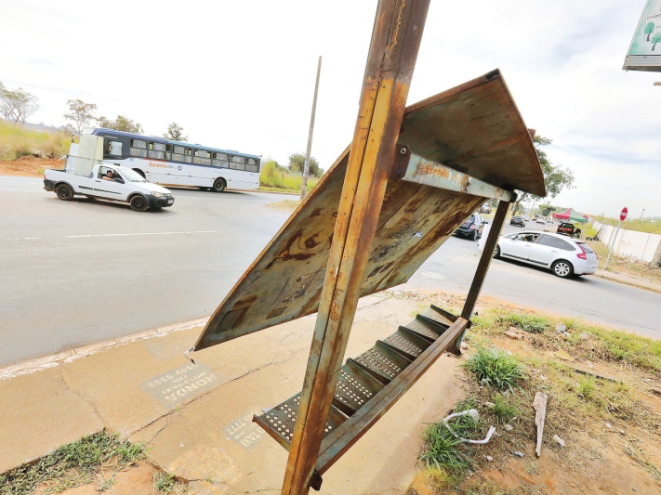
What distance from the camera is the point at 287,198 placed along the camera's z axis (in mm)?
25852

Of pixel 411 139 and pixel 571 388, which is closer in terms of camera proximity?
pixel 411 139

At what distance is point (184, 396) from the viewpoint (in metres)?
2.55

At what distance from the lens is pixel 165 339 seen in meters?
3.41

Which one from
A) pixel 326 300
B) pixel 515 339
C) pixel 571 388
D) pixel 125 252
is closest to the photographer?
pixel 326 300

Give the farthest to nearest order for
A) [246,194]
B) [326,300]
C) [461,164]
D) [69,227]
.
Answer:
[246,194] → [69,227] → [461,164] → [326,300]

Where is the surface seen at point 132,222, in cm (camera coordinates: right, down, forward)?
(-576, -73, 901)

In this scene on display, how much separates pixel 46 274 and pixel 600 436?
6972 mm

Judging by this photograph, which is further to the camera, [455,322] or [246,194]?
[246,194]

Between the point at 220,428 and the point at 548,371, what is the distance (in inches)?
144

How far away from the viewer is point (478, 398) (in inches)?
121

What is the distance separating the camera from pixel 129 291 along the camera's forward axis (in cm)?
456

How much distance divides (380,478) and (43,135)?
32480 mm

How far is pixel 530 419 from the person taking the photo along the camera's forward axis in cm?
287

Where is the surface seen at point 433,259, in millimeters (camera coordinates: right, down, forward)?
(3249, 379, 10117)

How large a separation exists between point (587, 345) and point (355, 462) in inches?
165

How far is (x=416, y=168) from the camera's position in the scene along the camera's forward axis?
3.57 feet

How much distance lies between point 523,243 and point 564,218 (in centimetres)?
5966

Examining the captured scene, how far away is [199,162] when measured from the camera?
63.8ft

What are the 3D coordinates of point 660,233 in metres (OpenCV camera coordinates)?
(18.05, -0.77, 17.93)

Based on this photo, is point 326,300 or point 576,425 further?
point 576,425

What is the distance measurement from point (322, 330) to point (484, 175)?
1.48 m

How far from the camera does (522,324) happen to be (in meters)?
4.97
